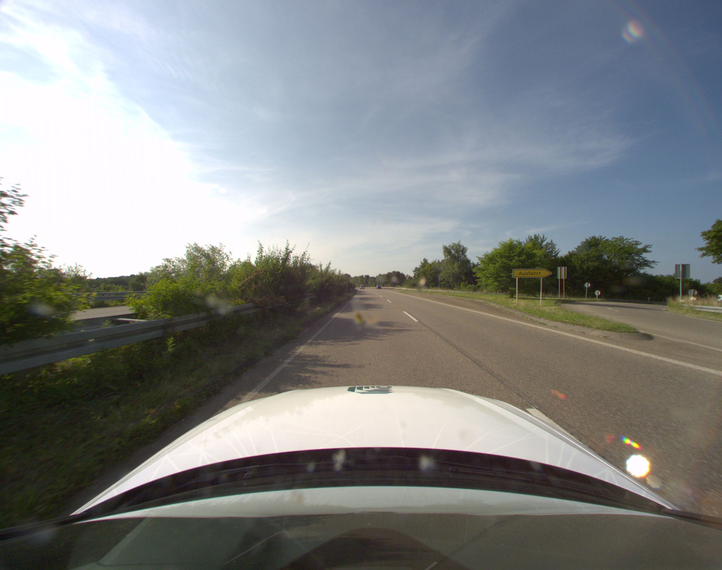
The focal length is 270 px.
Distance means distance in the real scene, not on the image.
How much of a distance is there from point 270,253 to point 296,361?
645 centimetres

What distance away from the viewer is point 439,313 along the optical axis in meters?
13.4

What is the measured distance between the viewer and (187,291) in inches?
208

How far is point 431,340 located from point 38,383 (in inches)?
269

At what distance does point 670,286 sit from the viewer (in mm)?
50278

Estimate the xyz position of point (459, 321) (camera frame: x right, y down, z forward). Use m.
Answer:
(3.61, 1.47, 10.43)

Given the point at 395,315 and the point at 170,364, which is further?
the point at 395,315

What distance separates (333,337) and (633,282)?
6188 cm

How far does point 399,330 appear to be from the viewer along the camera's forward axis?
29.1ft

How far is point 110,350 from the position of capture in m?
3.57

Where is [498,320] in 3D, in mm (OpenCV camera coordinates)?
(5232, 1437, 10647)

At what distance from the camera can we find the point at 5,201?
101 inches

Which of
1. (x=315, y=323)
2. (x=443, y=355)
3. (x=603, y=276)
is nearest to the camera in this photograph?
(x=443, y=355)

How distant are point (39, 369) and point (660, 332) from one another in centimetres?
1353

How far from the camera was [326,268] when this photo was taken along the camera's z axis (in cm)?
1930

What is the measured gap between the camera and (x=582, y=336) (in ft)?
23.7

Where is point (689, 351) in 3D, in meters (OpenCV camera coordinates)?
(6.72, 1.40, 5.62)

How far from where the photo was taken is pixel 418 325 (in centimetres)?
986

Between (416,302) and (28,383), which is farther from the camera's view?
(416,302)

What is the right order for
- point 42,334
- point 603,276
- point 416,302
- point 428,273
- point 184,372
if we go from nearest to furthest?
point 42,334, point 184,372, point 416,302, point 603,276, point 428,273

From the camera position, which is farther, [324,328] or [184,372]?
[324,328]

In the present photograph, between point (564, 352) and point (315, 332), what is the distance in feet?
21.4

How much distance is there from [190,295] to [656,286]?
7214 centimetres
